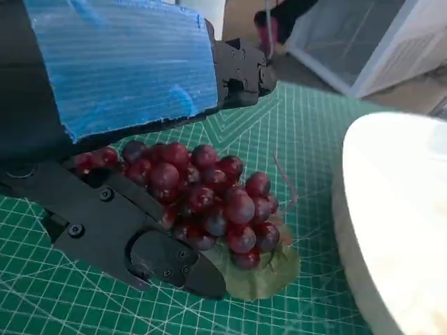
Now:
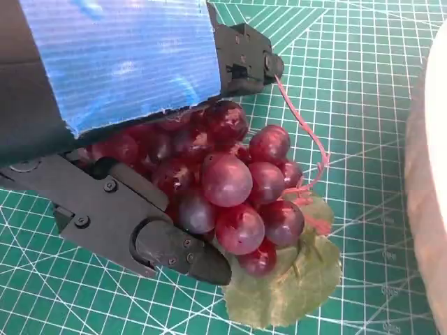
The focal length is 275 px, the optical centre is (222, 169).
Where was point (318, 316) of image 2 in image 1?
[285, 295]
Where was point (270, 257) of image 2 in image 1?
[256, 257]
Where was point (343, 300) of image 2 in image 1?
[299, 285]
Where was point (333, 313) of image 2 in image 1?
[293, 293]
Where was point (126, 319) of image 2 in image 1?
[154, 300]
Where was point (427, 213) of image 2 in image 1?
[344, 226]
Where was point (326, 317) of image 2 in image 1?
[289, 295]
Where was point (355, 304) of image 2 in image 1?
[305, 288]
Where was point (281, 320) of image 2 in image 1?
[264, 295]
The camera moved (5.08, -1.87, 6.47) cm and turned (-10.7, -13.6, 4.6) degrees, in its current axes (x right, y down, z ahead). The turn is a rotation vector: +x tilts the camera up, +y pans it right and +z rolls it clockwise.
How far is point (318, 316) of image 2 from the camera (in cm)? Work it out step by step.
Match in image 1: (285, 295)
Lens distortion: small
Corrected for the turn = (285, 295) rotated by (10.7, 13.6, -4.6) degrees = (361, 237)
Disparity in y = 237 − 316 = -79 px
Pixels from centre = 237 − 169 = 68 px
Depth = (focal length × move down − pixels from centre × move ahead) / disparity = (275 × (-1.87) − 68 × 6.47) / (-79) = (-514.25 − 439.96) / (-79) = -954.21 / (-79) = 12.1 cm
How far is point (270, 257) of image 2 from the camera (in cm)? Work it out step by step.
Match in image 1: (256, 257)
Lens distortion: small
Corrected for the turn = (256, 257) rotated by (10.7, 13.6, -4.6) degrees = (328, 201)
Disparity in x = 328 − 270 = 58 px
Pixels from centre = 328 − 222 = 106 px
Depth = (focal length × move right − pixels from centre × move ahead) / disparity = (275 × 5.08 − 106 × 6.47) / 58 = (1397 − 685.82) / 58 = 711.18 / 58 = 12.3 cm
